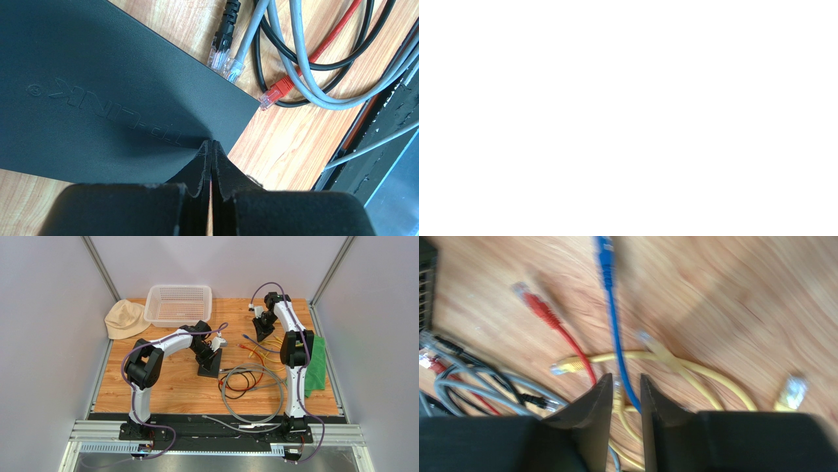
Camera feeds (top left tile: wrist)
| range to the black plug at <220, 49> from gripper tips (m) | 0.066 |
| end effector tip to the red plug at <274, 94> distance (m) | 0.071 |
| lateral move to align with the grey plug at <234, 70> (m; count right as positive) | 0.015 |
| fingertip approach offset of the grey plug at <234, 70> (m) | 0.039 |
